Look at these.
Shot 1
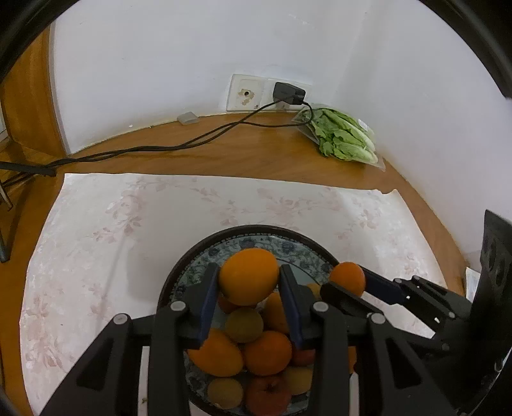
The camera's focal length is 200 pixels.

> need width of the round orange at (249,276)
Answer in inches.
1.4
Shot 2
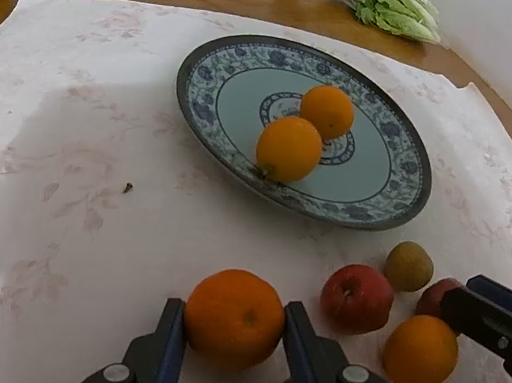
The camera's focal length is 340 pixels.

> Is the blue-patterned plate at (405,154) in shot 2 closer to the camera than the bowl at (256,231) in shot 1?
No
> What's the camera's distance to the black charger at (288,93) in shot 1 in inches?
14.5
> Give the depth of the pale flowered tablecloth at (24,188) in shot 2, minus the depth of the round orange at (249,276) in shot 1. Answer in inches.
1.4
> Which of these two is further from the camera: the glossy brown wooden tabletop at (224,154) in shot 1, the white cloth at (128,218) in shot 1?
glossy brown wooden tabletop
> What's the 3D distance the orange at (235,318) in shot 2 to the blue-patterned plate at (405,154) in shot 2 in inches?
7.2
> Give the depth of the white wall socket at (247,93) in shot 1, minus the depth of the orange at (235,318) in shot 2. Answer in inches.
10.4
